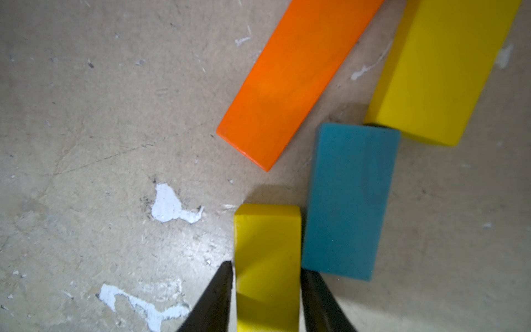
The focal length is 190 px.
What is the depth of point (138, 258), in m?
0.112
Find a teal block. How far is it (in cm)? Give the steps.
Position in the image: (354, 152)
Edge pixels: (309, 191), (385, 206)
Apparent span = sqrt((385 - 309)^2 + (206 - 191)^2) = 77 px
True span ≈ 3.0 cm
Distance = focal length * true span / apparent span = 190 * 3.0 / 77 = 7.4 cm
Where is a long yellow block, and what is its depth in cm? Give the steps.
Position in the image: (266, 225)
Edge pixels: (235, 267), (300, 267)
Apparent span = 300 - 235 = 65 px
True span ≈ 2.9 cm
Distance = focal length * true span / apparent span = 190 * 2.9 / 65 = 8.5 cm
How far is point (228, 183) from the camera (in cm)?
9.8
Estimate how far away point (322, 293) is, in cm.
7.1
